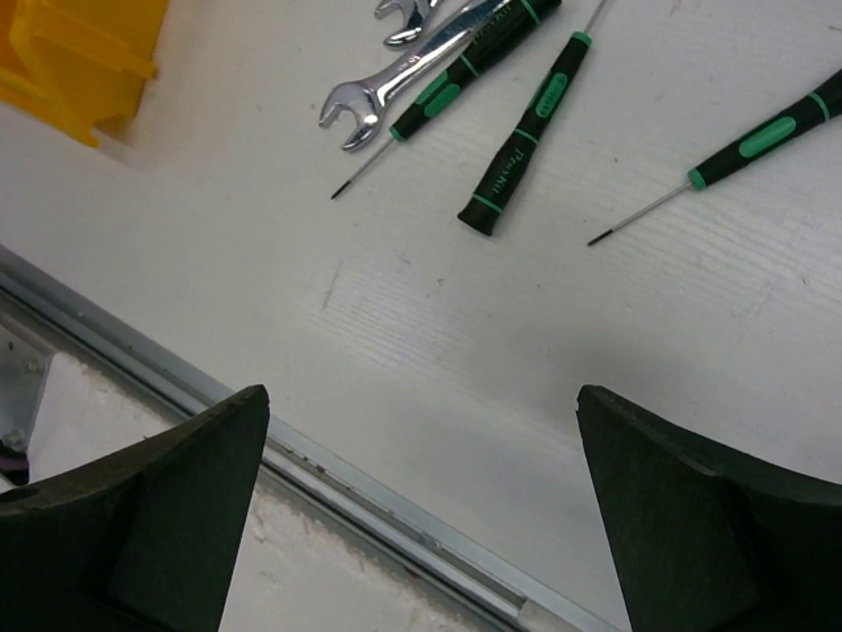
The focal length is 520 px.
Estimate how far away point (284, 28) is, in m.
0.291
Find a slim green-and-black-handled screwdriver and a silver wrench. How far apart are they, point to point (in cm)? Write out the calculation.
Slim green-and-black-handled screwdriver: at (507, 170), depth ≈ 23.5 cm
Silver wrench: at (366, 98), depth ≈ 27.0 cm
Gap in the image plane ≈ 8.4 cm
Depth gap = 27.0 − 23.5 = 3.5 cm
Straight-line distance = √(gap in the image plane² + depth gap²) = √(8.4² + 3.5²) = 9.1 cm
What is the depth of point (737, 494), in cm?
7.3
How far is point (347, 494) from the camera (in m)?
0.290
